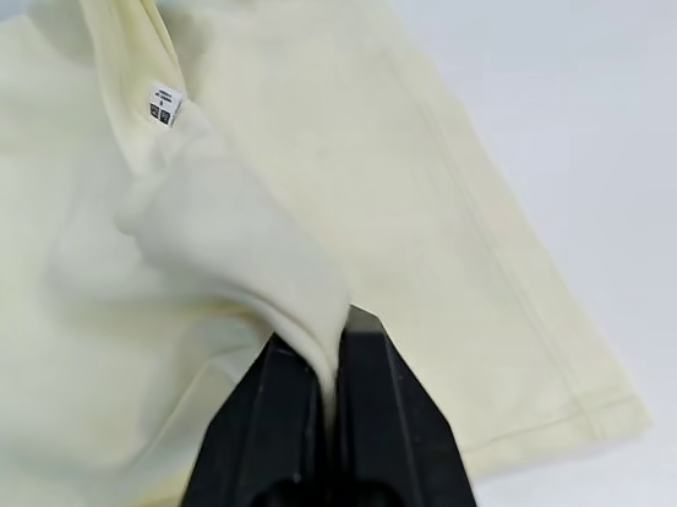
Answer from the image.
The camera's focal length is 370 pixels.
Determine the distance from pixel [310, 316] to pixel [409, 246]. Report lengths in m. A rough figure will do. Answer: ~0.12 m
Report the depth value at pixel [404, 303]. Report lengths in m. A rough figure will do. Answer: ~0.17 m
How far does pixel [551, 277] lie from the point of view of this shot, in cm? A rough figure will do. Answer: ~17 cm
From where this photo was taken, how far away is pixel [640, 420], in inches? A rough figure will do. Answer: ~5 in
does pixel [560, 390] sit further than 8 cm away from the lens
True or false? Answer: true
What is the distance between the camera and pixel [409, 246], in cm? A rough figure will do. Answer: ~18 cm
